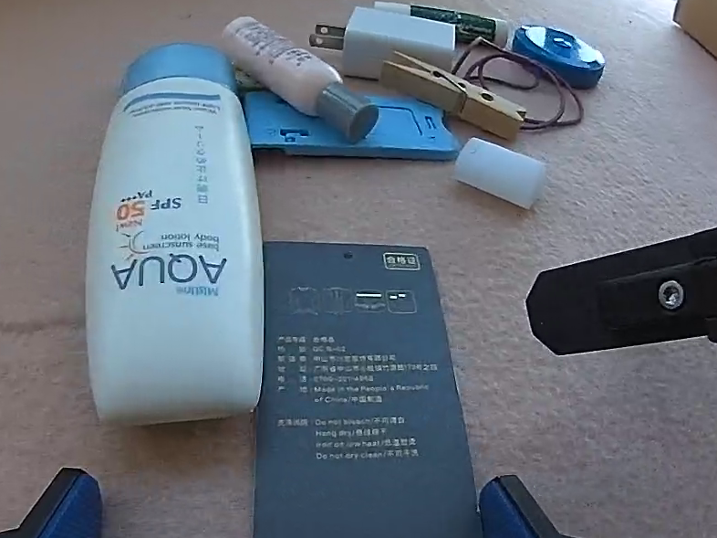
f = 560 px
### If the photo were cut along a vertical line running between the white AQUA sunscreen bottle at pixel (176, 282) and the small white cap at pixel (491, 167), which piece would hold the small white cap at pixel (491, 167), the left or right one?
right

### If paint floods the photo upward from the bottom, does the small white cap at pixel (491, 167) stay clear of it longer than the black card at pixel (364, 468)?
yes

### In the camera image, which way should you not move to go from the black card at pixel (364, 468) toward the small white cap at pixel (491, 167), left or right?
left

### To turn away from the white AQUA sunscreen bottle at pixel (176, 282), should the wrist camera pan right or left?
right

